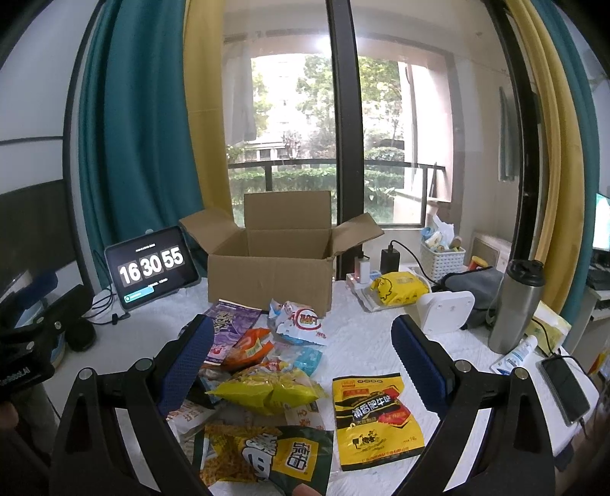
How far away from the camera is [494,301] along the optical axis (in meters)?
0.333

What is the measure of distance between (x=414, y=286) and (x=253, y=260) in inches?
13.57

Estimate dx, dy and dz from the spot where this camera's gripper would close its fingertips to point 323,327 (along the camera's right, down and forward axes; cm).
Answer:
(4.2, 11.8, 31.8)

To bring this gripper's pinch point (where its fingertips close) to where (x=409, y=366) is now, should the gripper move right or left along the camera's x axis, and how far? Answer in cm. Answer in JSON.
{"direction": "right", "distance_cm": 4.6}

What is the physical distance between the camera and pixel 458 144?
5.372 ft

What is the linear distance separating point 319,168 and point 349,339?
5.641ft

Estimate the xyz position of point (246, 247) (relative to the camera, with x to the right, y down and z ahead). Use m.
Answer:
(-0.169, -0.006, 0.707)

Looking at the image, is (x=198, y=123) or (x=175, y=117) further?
(x=198, y=123)

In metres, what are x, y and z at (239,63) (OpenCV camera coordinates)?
(-0.388, -1.159, 1.081)

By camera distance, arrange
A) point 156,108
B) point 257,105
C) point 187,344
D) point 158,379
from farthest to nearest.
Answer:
point 257,105
point 156,108
point 187,344
point 158,379

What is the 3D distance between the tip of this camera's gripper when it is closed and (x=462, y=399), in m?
0.095

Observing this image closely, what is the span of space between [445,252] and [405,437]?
1.393 ft

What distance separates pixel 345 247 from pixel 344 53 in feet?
1.855

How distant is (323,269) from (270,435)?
315 mm

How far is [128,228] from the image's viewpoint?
568 mm

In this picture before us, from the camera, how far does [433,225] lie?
0.541m

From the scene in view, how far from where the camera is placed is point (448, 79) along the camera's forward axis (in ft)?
4.653

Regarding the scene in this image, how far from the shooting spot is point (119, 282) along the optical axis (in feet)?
1.524

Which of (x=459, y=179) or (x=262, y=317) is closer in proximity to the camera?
(x=262, y=317)

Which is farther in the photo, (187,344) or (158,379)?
(187,344)

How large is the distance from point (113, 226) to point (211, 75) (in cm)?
53.7

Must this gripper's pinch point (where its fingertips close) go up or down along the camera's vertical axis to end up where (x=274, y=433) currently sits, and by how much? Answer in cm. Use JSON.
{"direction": "down", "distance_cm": 17.0}

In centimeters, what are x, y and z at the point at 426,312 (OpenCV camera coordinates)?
(21.7, 10.9, 35.8)

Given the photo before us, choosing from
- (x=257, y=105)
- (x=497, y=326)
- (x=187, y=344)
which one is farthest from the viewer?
(x=257, y=105)

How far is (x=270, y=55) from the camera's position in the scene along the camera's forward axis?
1.104 m

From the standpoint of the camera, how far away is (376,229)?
0.483m

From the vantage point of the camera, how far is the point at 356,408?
249 mm
